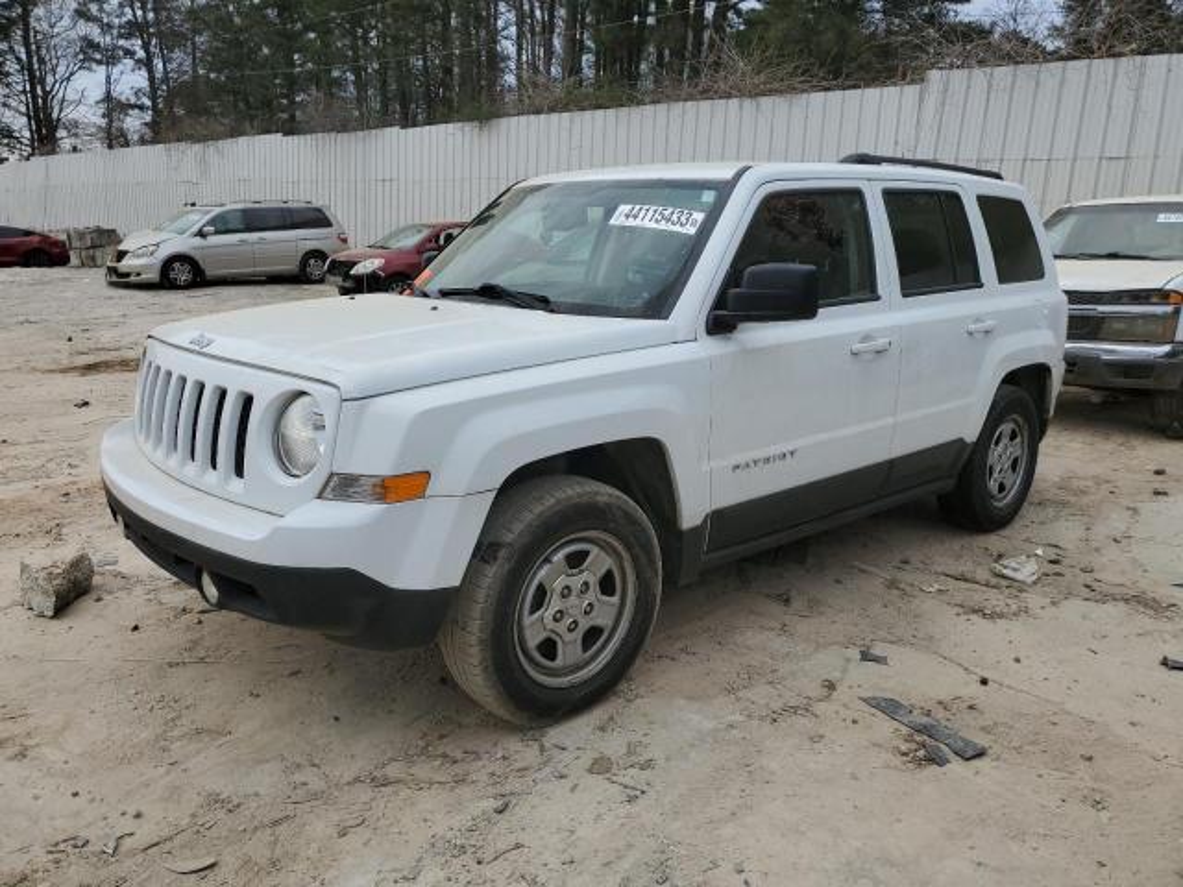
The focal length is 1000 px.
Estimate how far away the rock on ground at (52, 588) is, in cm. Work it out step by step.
Edges: (19, 584), (93, 584)
Actual size ~ 31.3 cm
Size in the image = 93 - 19 = 74 px
Depth = focal length * actual size / size in the image = 1000 * 31.3 / 74 = 423.0 cm
